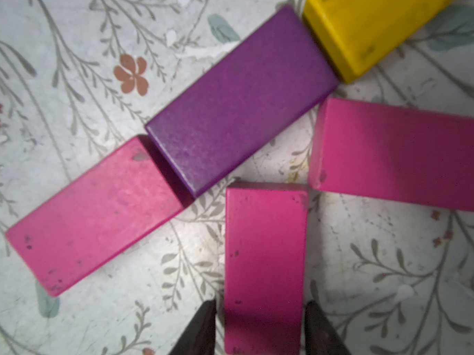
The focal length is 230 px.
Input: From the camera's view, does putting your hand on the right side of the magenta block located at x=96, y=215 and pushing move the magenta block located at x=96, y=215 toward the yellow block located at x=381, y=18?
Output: no
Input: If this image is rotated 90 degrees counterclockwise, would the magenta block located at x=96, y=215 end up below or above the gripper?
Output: below
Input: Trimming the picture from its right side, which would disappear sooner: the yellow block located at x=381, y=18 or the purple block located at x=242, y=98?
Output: the yellow block
